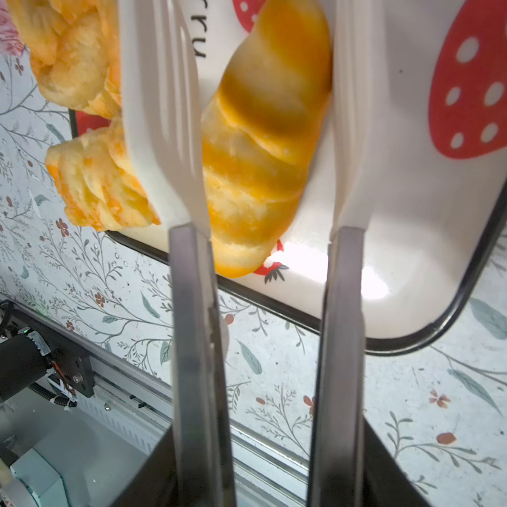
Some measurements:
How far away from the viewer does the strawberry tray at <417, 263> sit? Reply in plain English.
The depth at the strawberry tray at <417, 263> is 5.4 inches.
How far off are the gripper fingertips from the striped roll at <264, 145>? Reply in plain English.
The separation between the fingertips and the striped roll at <264, 145> measures 3.6 inches.
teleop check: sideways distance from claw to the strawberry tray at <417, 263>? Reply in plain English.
The TCP must translate sideways to align with the strawberry tray at <417, 263>, by 2.9 inches right.
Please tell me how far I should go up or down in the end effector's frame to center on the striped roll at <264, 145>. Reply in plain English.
The gripper's vertical error to the striped roll at <264, 145>, expressed in its own frame, is 2.8 inches up.
